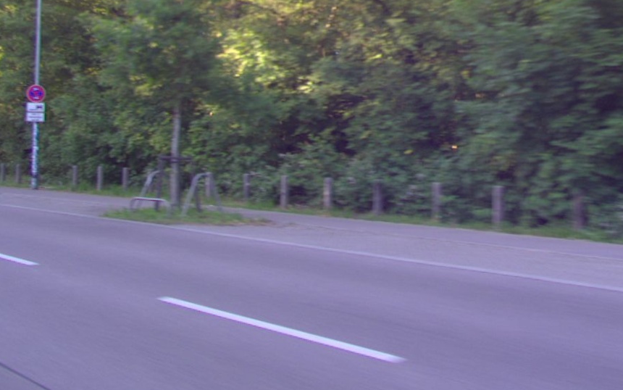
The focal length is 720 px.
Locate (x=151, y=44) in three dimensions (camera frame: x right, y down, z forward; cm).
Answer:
(-309, -288, 1459)

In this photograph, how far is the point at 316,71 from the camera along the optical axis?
19.0 m

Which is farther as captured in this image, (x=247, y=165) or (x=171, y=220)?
(x=247, y=165)

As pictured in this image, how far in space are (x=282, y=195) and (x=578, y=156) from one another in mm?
7889

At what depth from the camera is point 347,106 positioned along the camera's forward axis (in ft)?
68.7

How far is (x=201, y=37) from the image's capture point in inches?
559

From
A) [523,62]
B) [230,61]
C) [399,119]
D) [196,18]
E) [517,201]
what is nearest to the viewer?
[523,62]

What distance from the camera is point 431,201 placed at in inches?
575

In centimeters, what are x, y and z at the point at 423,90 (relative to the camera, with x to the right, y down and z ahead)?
(267, -240, 1697)

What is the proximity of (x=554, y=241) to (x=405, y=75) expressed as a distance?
24.7 ft

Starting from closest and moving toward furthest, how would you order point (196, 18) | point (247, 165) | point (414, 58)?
point (196, 18), point (414, 58), point (247, 165)

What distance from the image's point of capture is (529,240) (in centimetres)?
1156

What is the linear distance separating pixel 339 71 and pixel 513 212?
686 centimetres

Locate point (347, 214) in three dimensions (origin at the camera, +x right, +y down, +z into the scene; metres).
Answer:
(0.83, 0.42, 16.34)

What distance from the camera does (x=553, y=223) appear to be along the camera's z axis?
41.2ft

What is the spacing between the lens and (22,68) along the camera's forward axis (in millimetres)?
30215

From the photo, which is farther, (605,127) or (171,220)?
(171,220)

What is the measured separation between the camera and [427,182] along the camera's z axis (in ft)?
48.2

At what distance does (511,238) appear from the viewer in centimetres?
1162

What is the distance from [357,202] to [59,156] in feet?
57.0

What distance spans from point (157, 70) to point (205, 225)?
3.44 metres

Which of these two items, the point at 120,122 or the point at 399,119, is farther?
the point at 120,122

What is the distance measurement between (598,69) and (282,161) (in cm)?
1103
